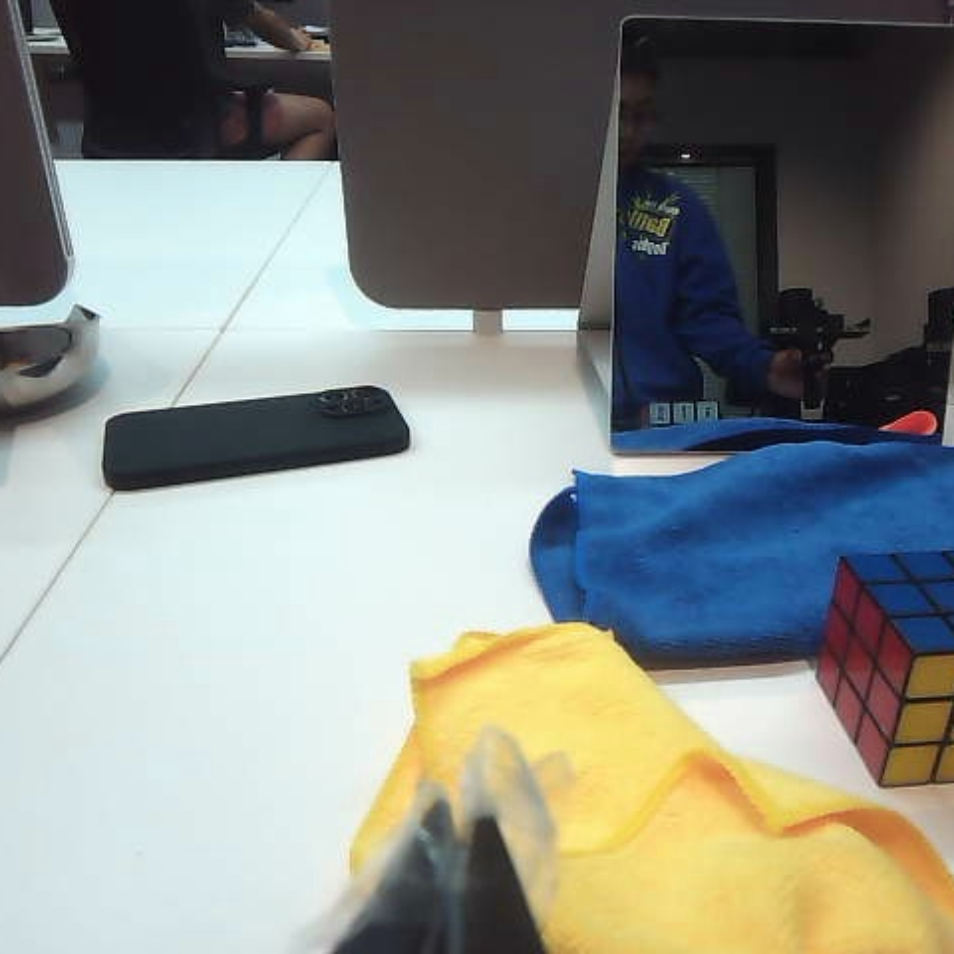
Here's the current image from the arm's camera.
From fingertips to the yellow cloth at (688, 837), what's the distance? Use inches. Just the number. 6.9
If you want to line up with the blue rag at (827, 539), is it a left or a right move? right
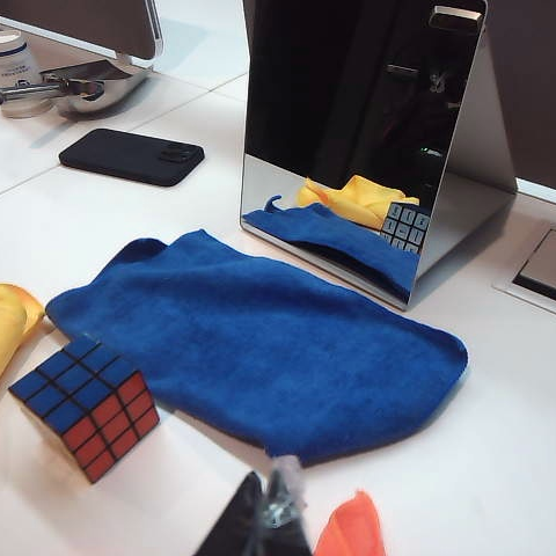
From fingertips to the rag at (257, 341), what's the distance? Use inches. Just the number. 12.5
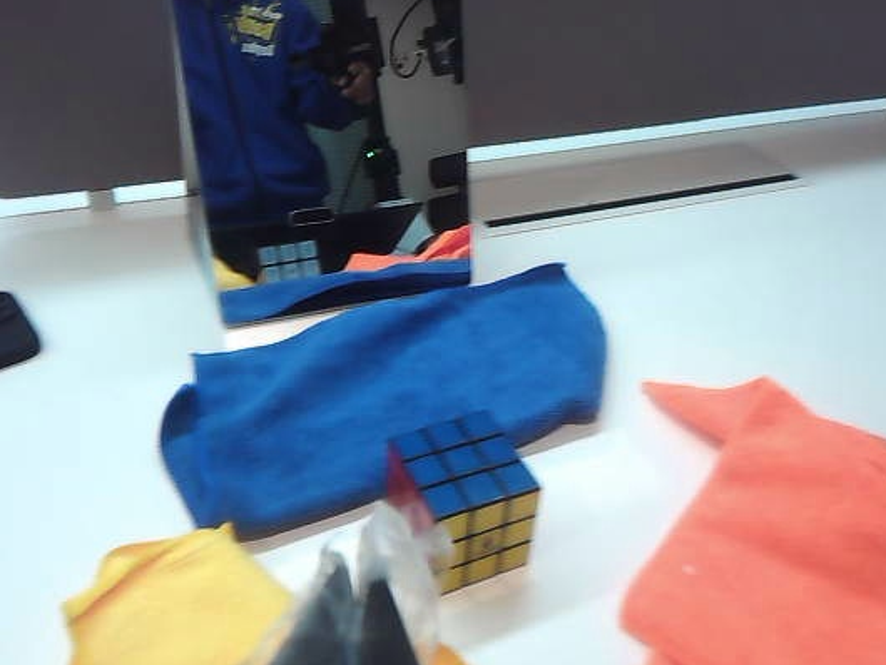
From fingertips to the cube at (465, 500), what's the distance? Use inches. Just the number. 10.3
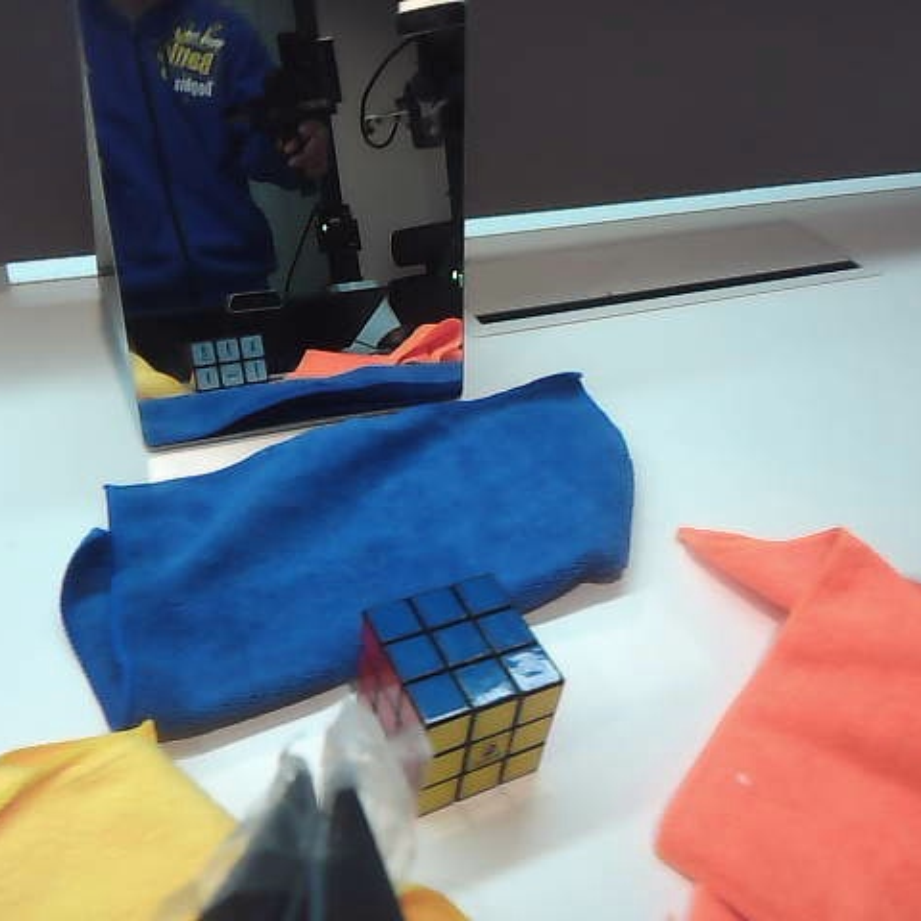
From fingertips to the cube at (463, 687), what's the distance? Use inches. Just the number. 8.6
